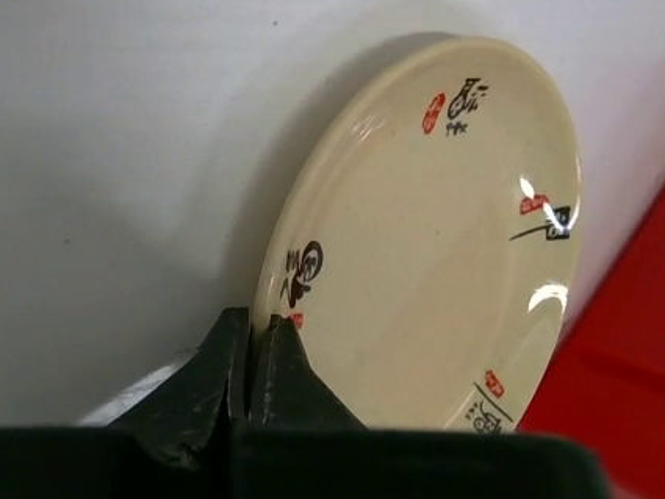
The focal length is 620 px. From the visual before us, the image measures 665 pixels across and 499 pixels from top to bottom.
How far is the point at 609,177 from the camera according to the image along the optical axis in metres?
0.277

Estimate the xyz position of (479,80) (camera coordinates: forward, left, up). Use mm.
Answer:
(180, -42, 48)

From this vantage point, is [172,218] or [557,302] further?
[557,302]

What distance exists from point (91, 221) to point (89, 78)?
1.07 inches

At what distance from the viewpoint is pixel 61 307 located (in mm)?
118

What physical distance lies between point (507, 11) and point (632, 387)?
0.154 meters

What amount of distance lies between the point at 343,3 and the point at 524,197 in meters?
0.104

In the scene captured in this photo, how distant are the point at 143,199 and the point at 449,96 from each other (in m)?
0.094

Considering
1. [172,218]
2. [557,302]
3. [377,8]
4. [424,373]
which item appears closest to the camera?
[172,218]

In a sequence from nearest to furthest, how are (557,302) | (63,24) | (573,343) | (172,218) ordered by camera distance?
(63,24) < (172,218) < (557,302) < (573,343)

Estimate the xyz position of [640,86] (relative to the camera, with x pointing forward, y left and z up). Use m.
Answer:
(0.277, -0.133, 0.071)

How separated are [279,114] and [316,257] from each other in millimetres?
39

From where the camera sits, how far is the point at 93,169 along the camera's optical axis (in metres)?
0.116

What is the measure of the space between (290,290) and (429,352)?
7.5 cm

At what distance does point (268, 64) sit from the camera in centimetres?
13.8

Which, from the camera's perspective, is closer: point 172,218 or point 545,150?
point 172,218

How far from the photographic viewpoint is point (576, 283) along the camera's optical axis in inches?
11.12

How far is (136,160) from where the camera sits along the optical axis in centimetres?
12.2

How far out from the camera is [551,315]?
0.794 ft

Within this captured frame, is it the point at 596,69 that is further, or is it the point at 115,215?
the point at 596,69

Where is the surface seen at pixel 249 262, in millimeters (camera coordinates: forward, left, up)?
(147, 20, -3)

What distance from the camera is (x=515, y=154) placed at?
0.684ft

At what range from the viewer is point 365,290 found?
17.9cm
